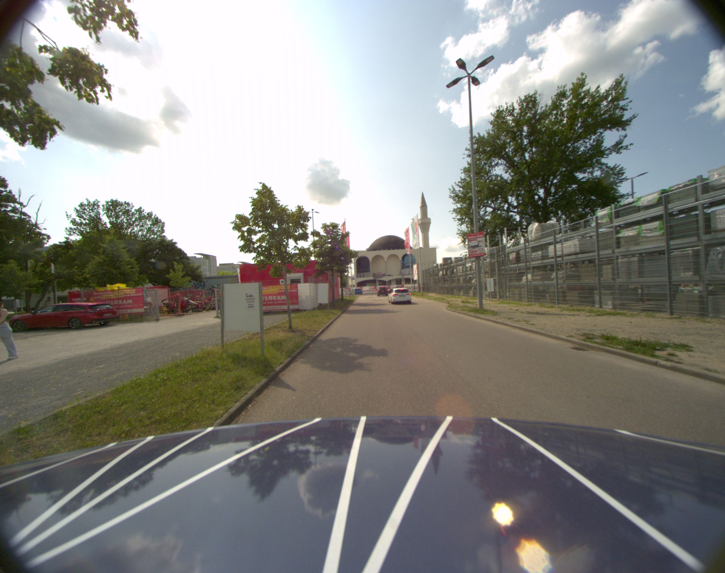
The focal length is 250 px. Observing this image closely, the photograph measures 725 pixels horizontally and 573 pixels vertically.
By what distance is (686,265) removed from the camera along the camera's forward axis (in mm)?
8229

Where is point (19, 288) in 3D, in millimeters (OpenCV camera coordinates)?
(-36792, -53, 27195)

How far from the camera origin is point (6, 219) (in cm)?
3347

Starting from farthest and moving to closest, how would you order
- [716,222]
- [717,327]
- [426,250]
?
[426,250] > [716,222] > [717,327]

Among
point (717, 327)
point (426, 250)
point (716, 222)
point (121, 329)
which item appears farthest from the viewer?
point (426, 250)

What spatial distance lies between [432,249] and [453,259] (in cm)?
4207

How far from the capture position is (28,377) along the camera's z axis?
5.79m

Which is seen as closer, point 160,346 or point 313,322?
point 160,346

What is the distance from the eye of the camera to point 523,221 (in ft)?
86.2

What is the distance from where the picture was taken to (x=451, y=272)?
32043mm

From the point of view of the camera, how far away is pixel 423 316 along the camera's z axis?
13.6 m

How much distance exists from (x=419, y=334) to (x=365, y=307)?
40.9 ft

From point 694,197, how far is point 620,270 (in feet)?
9.80

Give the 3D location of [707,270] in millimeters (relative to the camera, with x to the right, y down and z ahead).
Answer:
(10267, -550, 7614)

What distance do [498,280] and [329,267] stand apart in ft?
42.3

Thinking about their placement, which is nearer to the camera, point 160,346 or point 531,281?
point 160,346

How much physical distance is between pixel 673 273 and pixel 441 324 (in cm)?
767

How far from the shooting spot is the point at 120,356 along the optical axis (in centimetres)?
719

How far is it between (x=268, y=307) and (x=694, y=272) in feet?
62.8

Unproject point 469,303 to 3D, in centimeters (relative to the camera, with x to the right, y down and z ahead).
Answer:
(780, 108, 1886)

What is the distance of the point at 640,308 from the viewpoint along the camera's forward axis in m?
10.1

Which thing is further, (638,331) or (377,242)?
(377,242)

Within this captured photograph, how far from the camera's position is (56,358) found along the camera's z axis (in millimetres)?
7575
